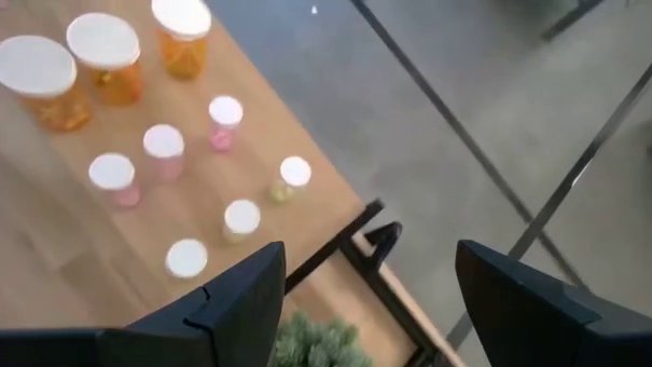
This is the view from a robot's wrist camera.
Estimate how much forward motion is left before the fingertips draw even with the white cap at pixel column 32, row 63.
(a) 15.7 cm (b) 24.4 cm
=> a
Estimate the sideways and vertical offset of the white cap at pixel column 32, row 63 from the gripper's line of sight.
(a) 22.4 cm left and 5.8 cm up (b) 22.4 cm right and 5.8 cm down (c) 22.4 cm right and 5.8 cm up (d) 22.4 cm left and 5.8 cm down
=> a
